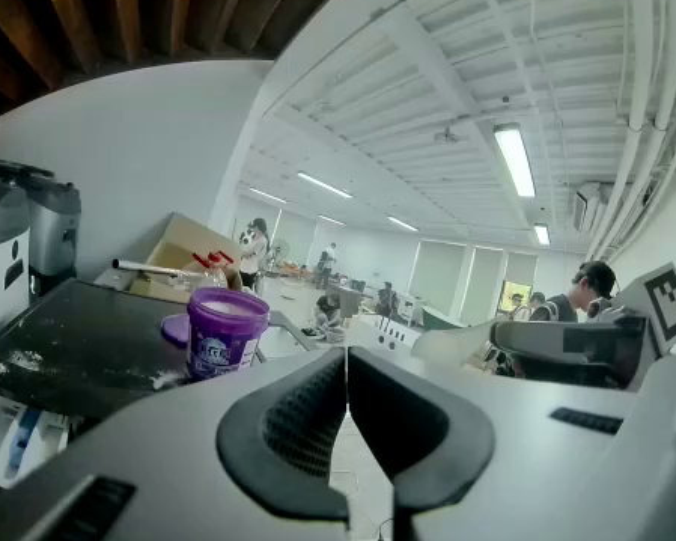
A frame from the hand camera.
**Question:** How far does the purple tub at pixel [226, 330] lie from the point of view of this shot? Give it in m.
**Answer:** 0.380 m

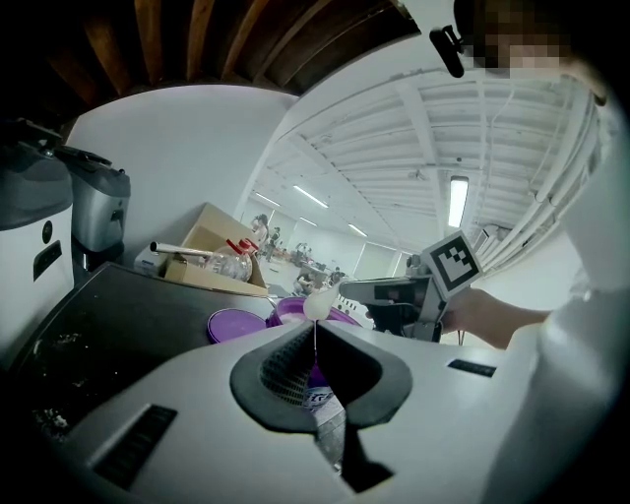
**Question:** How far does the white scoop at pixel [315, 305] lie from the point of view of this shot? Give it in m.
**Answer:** 0.250 m

